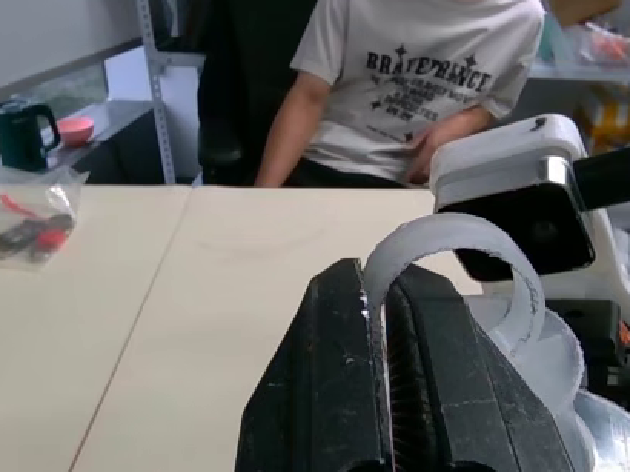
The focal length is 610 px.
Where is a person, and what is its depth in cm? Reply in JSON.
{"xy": [440, 31], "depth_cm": 109.4}
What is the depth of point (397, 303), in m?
0.087
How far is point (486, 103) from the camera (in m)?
1.201
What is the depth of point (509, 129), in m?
0.185
